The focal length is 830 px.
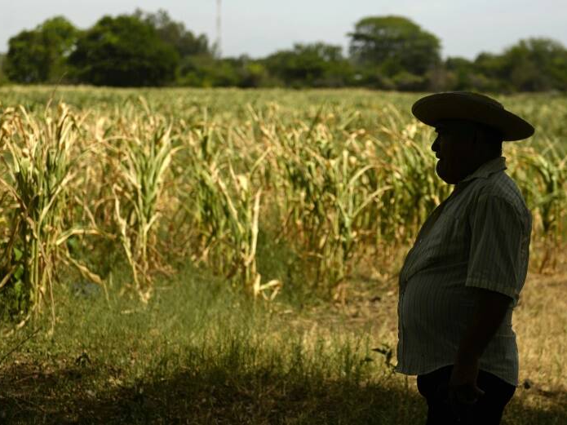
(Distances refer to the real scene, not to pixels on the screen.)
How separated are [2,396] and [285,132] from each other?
396 centimetres

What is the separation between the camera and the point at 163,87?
5316 centimetres

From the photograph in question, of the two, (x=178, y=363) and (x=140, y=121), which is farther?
(x=140, y=121)

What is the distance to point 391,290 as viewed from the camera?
21.6 ft

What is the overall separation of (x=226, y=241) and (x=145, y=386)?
182 centimetres

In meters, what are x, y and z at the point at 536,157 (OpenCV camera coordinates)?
(2.35, -0.52, 7.71)

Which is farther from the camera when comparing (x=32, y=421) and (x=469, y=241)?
(x=32, y=421)

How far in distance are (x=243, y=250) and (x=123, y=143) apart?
161cm

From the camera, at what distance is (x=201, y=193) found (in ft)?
20.5

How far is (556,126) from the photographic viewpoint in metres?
26.9

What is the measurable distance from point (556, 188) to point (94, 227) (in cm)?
427

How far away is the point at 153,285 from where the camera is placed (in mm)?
5833

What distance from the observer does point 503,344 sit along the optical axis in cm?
233

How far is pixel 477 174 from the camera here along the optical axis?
91.7 inches

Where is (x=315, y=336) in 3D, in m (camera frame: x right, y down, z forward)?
(0.20, 0.77, 5.15)

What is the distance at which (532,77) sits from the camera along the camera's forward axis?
259 ft

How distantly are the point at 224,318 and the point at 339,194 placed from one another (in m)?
1.47

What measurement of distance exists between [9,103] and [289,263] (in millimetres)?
4540

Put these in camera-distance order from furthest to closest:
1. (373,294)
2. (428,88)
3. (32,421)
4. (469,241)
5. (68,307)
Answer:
(428,88)
(373,294)
(68,307)
(32,421)
(469,241)

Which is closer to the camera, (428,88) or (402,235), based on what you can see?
(402,235)

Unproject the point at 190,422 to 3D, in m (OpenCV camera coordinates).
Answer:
(-0.42, 0.95, 3.75)

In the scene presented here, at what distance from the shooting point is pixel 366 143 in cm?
737

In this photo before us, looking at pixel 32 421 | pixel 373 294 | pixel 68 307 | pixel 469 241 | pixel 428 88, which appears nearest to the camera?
pixel 469 241
